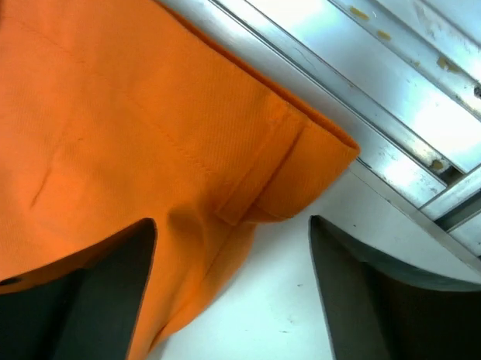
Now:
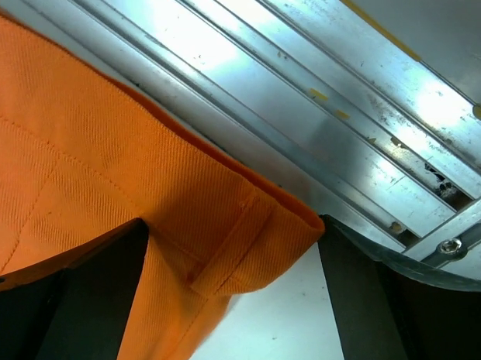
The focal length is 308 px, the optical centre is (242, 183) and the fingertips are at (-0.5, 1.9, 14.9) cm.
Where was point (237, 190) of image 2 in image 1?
[266, 104]
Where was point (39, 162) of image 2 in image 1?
[72, 83]
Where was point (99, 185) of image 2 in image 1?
[125, 107]
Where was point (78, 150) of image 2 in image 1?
[107, 68]
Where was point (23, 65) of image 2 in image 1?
out of view
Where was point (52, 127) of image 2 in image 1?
[85, 43]
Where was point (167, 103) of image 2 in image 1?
[199, 26]
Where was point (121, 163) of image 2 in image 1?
[146, 80]
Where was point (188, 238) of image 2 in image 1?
[213, 159]
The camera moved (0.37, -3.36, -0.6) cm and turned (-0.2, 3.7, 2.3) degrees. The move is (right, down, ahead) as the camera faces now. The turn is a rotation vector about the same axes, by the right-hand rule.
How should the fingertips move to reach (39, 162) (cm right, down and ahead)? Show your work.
Match in image 1: (72, 83)
Lens distortion: small
Without the rotation = (72, 83) rotated by (0.2, -3.7, -2.3) degrees = (41, 85)
Disparity in y = 85 - 162 = -77 px
Pixels from centre = 85 - 183 = -98 px
Depth = (focal length · move down - pixels from centre · move ahead) / disparity = (308 · (-3.36) - (-98) · (-0.6)) / (-77) = (-1034.88 - 58.8) / (-77) = -1093.68 / (-77) = 14.2 cm
Right of the camera = (x - centre x) · depth / focal length = (39 - 242) · 14.2 / 308 = -9.4 cm
Down from the camera = (y - centre y) · depth / focal length = (162 - 183) · 14.2 / 308 = -1.0 cm
From the fingertips = (right, down, depth) - fingertips = (-9.4, -1.0, 14.2) - (-0.5, 1.9, 14.9) = (-8.9, -2.9, -0.7) cm
Is that point where the fingertips would close? no
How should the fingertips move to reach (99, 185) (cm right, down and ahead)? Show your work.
Match in image 1: (125, 107)
Lens distortion: small
Without the rotation = (125, 107) rotated by (0.2, -3.7, -2.3) degrees = (98, 109)
Disparity in y = 109 - 185 = -76 px
Pixels from centre = 109 - 183 = -74 px
Depth = (focal length · move down - pixels from centre · move ahead) / disparity = (308 · (-3.36) - (-74) · (-0.6)) / (-76) = (-1034.88 - 44.4) / (-76) = -1079.28 / (-76) = 14.2 cm
Right of the camera = (x - centre x) · depth / focal length = (99 - 242) · 14.2 / 308 = -6.6 cm
Down from the camera = (y - centre y) · depth / focal length = (185 - 183) · 14.2 / 308 = 0.1 cm
From the fingertips = (right, down, depth) - fingertips = (-6.6, 0.1, 14.2) - (-0.5, 1.9, 14.9) = (-6.1, -1.8, -0.7) cm
Is that point where the fingertips would close? no
